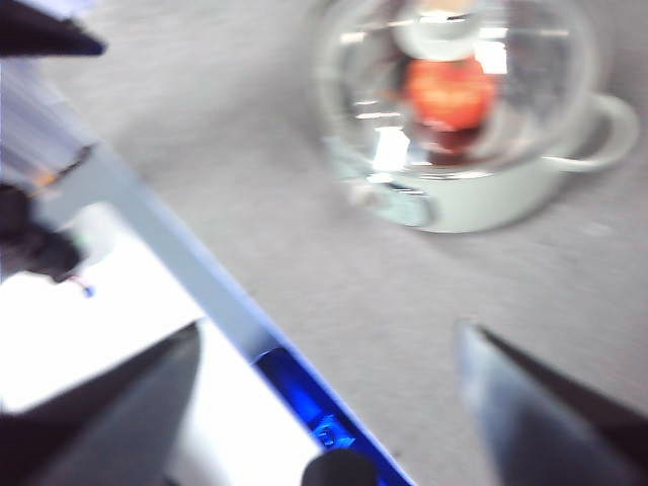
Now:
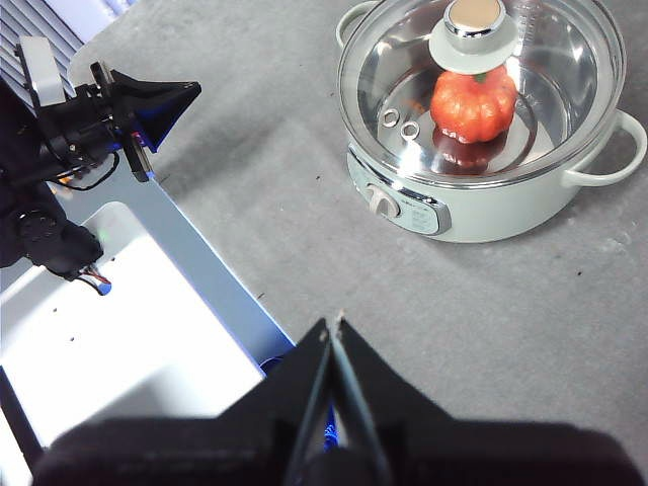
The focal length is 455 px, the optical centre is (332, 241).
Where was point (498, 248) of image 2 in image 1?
[488, 237]
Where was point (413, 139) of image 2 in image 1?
[394, 130]
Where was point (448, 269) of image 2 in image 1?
[437, 261]
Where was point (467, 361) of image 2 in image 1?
hidden
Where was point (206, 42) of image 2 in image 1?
[178, 35]
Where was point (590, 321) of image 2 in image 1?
[583, 307]
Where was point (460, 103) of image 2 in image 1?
[441, 91]
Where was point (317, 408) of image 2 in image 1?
on the gripper
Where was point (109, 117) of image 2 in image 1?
moved
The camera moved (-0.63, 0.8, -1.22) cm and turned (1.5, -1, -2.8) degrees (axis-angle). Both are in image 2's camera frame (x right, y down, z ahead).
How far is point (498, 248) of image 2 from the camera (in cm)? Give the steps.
Same point in image 1: (488, 237)
Lens distortion: small
With the camera's turn undone = (488, 237) rotated by (-1.5, 1, 2.8) degrees = (497, 257)
Parallax in y = 257 - 248 = 9 px, too small to triangulate
Depth ≈ 47.3 cm
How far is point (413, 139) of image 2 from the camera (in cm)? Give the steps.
Same point in image 1: (394, 130)
Lens distortion: small
With the camera's turn undone = (394, 130) rotated by (-1.5, 1, 2.8) degrees = (407, 146)
Parallax in y = 146 - 139 = 7 px, too small to triangulate
Depth ≈ 48.7 cm
